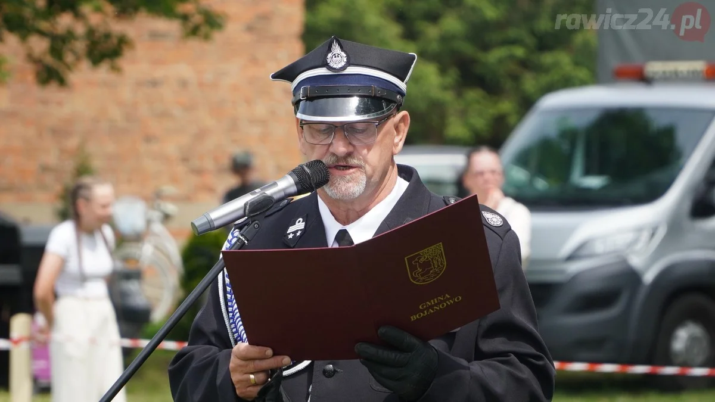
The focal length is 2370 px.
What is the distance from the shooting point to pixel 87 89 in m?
35.2

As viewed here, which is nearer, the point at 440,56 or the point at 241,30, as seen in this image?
the point at 241,30

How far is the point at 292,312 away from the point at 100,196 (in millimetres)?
10420

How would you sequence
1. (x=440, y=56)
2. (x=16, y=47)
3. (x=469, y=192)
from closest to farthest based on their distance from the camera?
(x=469, y=192) → (x=16, y=47) → (x=440, y=56)

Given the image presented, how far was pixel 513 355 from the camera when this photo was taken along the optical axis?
239 inches

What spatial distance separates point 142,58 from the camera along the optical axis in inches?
1382

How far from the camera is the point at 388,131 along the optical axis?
6.50 metres

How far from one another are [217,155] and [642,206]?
17.3m

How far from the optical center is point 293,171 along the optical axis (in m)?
5.95

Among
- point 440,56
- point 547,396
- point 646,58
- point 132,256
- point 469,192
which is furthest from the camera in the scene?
point 440,56

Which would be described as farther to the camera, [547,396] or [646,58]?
[646,58]

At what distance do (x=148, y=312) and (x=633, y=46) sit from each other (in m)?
5.32

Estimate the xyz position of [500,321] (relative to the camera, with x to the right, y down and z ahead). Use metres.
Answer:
(0.36, 0.31, 6.04)

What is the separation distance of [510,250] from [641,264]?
1237cm

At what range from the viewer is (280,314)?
221 inches

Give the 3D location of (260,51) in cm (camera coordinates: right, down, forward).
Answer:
(-145, -223, 3528)

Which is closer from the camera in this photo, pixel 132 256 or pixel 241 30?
pixel 132 256

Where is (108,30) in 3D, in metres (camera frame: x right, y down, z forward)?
(-2.38, -1.64, 22.67)

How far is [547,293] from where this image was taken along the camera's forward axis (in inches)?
742

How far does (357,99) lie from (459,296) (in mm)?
882

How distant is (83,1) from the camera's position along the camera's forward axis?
2020 cm

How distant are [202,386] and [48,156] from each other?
29504mm

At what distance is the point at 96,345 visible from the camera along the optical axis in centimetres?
1574
